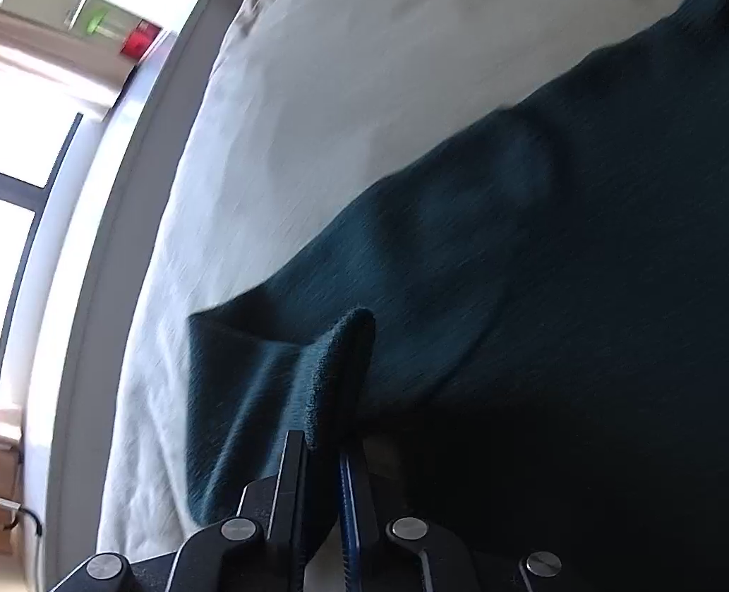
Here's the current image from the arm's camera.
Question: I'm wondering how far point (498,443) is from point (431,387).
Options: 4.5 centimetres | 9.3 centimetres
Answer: 4.5 centimetres

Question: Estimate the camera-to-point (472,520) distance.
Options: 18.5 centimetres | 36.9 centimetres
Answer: 18.5 centimetres

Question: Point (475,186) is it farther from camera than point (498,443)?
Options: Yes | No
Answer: Yes

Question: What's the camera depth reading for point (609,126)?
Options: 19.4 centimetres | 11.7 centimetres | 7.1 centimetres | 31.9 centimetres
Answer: 19.4 centimetres

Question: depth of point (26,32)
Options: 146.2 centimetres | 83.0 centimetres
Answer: 146.2 centimetres

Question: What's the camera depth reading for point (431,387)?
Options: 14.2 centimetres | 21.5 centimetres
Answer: 21.5 centimetres

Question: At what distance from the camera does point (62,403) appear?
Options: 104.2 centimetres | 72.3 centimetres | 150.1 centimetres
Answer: 104.2 centimetres

